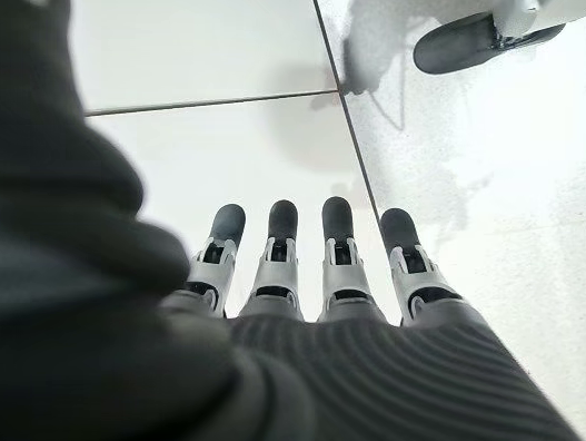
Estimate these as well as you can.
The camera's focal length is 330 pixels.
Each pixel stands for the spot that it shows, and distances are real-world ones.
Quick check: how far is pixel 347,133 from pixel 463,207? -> Around 22.6 centimeters, point to point.
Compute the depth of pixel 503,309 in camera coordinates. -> 55.5 centimeters from the camera.
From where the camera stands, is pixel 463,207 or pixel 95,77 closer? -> That would be pixel 95,77.
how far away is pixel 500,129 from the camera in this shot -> I'd estimate 48.0 centimeters.
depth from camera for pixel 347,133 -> About 47.9 centimeters.
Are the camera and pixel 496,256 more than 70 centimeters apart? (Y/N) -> N.
